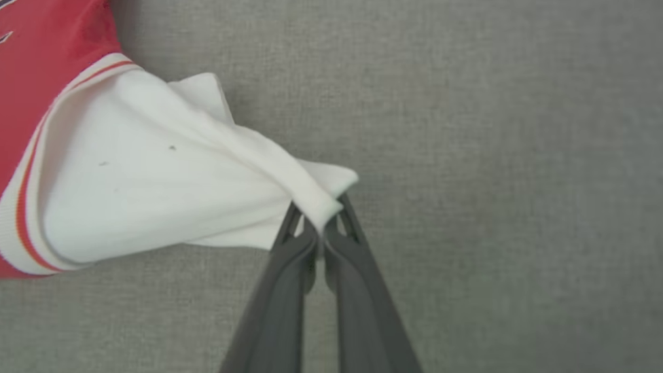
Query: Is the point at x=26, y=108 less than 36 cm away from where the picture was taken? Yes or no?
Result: Yes.
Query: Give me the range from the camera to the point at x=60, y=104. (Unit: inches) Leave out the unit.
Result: 5.4
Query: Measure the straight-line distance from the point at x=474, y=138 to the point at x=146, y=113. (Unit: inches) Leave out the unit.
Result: 6.0
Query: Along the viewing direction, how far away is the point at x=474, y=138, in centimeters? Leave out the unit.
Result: 16.7
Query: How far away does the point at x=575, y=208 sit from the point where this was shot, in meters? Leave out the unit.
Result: 0.157
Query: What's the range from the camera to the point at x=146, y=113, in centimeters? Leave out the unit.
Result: 13.6
